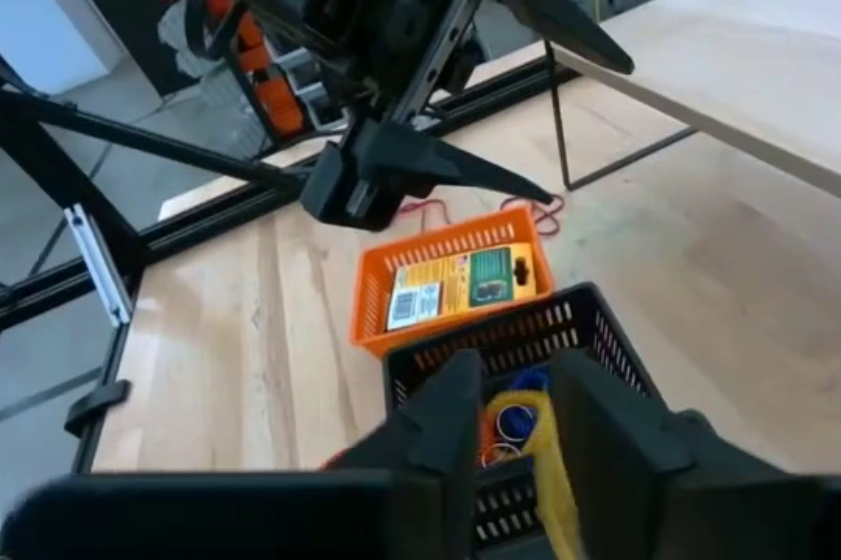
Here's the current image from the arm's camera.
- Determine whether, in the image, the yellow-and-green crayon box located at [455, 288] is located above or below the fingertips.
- Above
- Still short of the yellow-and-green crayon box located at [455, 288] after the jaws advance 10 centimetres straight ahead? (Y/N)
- Y
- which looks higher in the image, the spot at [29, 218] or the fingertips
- The spot at [29, 218]
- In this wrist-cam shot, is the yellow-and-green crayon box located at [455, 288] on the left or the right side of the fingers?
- Left
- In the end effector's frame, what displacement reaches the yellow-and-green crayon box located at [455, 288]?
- Left: 1.9 centimetres, down: 8.6 centimetres and forward: 27.3 centimetres
